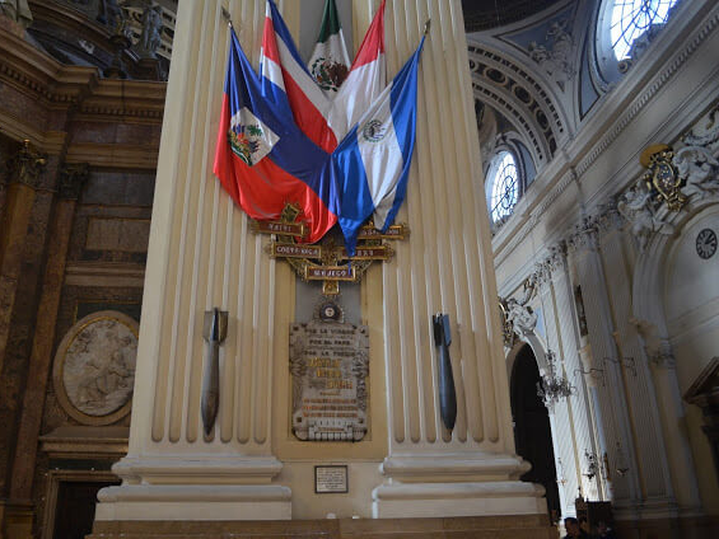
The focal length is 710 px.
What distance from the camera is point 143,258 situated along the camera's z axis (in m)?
11.1

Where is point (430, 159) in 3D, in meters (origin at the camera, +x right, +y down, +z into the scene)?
(0.76, -1.17, 7.63)

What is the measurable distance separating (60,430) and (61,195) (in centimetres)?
377

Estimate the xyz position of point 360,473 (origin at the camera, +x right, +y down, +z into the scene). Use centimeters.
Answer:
(1, 179, 625)

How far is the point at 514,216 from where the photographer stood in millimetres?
17990

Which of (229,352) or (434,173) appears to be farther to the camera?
(434,173)

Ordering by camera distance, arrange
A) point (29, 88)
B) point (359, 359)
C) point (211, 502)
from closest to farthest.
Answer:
point (211, 502) → point (359, 359) → point (29, 88)

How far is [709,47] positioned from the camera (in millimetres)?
11086

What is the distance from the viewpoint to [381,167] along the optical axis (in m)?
7.32

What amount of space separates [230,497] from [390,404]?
163 centimetres

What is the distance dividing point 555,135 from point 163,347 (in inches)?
477

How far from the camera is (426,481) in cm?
614

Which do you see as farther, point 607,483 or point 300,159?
point 607,483

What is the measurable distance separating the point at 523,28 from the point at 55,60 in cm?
1022

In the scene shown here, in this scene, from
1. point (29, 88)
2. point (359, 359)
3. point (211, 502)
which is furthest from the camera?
point (29, 88)

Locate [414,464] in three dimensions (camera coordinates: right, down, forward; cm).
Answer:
(47, 167, 612)

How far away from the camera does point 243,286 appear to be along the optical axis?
662cm

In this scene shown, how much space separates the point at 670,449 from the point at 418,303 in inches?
284

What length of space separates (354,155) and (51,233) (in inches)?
240

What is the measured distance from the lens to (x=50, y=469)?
32.1 ft

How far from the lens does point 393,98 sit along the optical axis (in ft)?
25.0

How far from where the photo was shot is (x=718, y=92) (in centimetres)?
1087

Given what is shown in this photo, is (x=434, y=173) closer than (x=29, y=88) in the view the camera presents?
Yes
